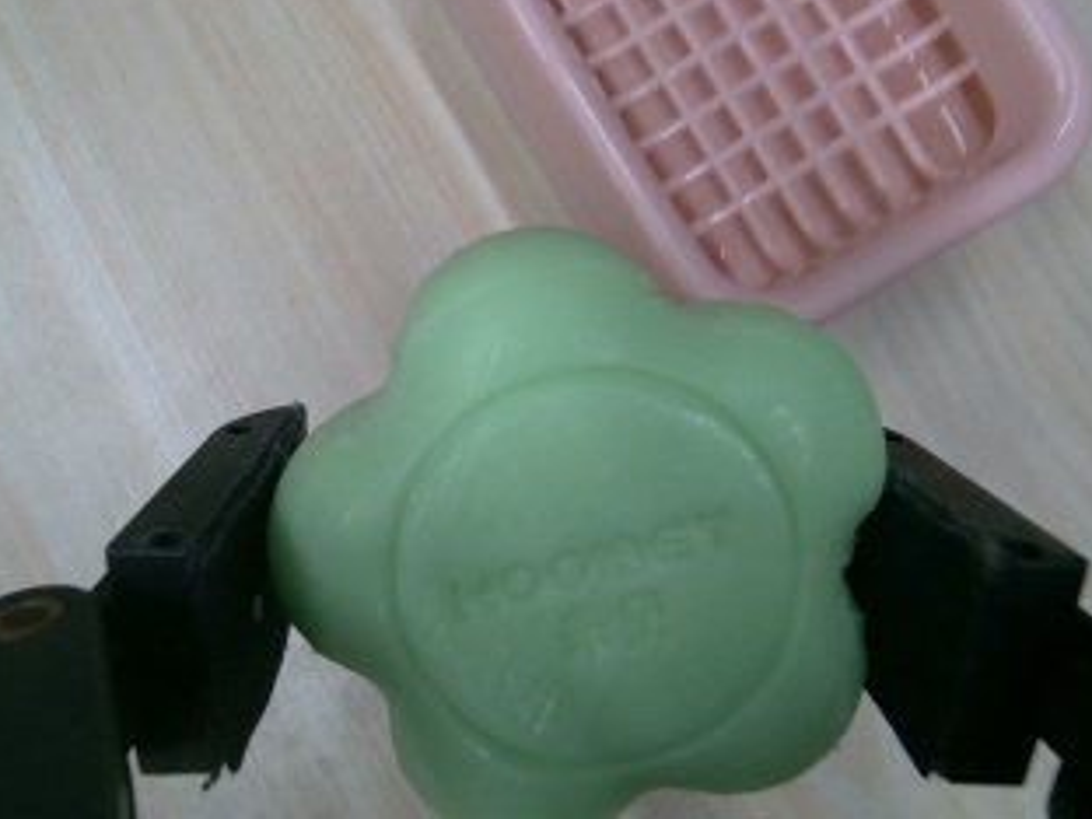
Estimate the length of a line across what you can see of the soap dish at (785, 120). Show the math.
Actual size ≈ 9.7 cm
Edge pixels: (537, 148), (1079, 148)
Size in the image = 1079 − 537 = 542 px
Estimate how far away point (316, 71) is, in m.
0.17
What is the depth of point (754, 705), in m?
0.06
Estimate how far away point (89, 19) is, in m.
0.17
